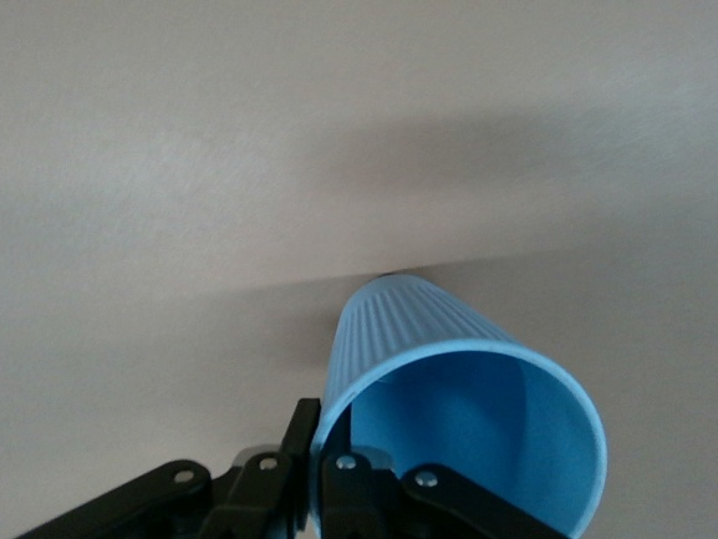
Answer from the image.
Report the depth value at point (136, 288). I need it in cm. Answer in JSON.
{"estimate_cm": 22.7}

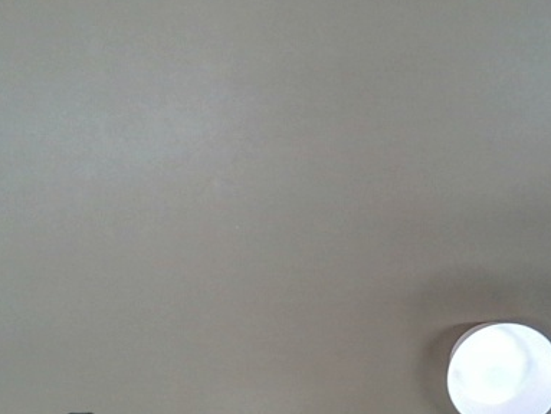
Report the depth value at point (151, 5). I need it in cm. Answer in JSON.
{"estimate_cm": 61.2}

